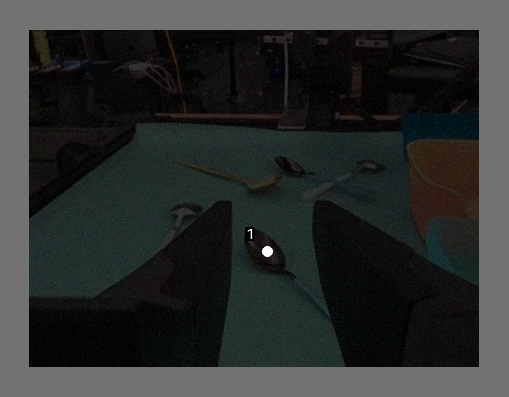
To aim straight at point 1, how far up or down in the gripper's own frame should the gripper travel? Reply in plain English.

You need 6.9 inches down.

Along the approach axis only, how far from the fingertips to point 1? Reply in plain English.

Approx. 9.4 inches.

